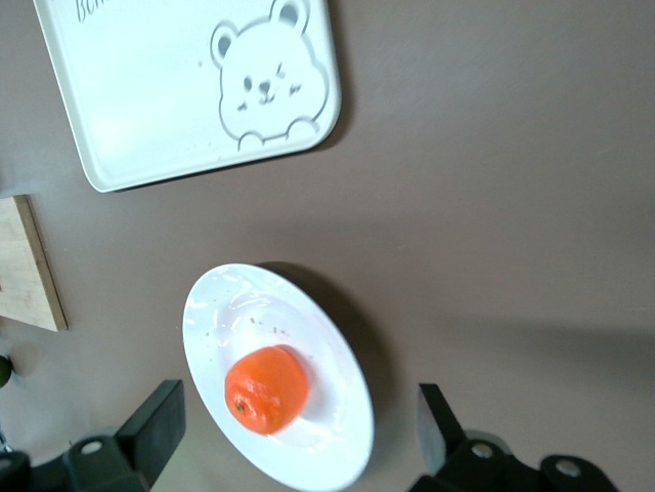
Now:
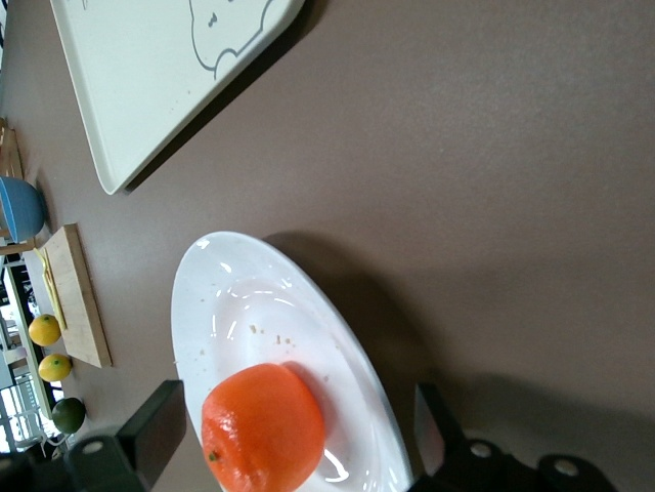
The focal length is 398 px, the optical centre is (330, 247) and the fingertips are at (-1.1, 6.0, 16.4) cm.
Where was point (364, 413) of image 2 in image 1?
[338, 379]
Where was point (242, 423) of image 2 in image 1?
[260, 386]
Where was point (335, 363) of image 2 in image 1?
[319, 348]
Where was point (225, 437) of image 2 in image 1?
[250, 395]
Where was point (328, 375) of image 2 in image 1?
[312, 355]
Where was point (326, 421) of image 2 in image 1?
[308, 383]
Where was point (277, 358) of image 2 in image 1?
[273, 341]
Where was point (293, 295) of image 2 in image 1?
[291, 303]
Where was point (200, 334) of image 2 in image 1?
[206, 323]
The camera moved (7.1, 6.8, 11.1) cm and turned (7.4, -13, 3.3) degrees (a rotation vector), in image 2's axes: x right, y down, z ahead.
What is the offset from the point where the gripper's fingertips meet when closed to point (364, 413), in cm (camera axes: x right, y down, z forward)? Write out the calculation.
In image 1: (338, 379)
Lens distortion: small
Corrected for the turn = (338, 379) rotated by (-7.4, 13, -3.3) degrees = (443, 441)
Shift in x = 443 − 364 = 79 px
Pixels from centre = 443 − 330 = 113 px
Depth = (focal length × move right − pixels from centre × move ahead) / shift = (398 × 7.1 − 113 × 11.1) / 79 = (2825.8 − 1254.3) / 79 = 1571.5 / 79 = 19.9 cm
Right of the camera = (x − centre x) × depth / focal length = (364 − 330) × 19.9 / 398 = 1.7 cm
Down from the camera = (y − centre y) × depth / focal length = (413 − 247) × 19.9 / 398 = 8.3 cm
Offset = (right, down, depth) − fingertips = (1.7, 8.3, 19.9) − (-1.1, 6.0, 16.4) = (2.8, 2.3, 3.5) cm
Is that point where the fingertips would close? no
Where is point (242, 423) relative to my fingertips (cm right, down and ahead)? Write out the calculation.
In image 1: (260, 386)
Lens distortion: small
Corrected for the turn = (260, 386) rotated by (-7.4, 13, -3.3) degrees = (360, 446)
Shift in x = 360 − 242 = 118 px
Pixels from centre = 360 − 330 = 30 px
Depth = (focal length × move right − pixels from centre × move ahead) / shift = (398 × 7.1 − 30 × 11.1) / 118 = (2825.8 − 333) / 118 = 2492.8 / 118 = 21.1 cm
Right of the camera = (x − centre x) × depth / focal length = (242 − 330) × 21.1 / 398 = -4.7 cm
Down from the camera = (y − centre y) × depth / focal length = (423 − 247) × 21.1 / 398 = 9.3 cm
Offset = (right, down, depth) − fingertips = (-4.7, 9.3, 21.1) − (-1.1, 6.0, 16.4) = (-3.6, 3.3, 4.7) cm
Is that point where the fingertips would close? no
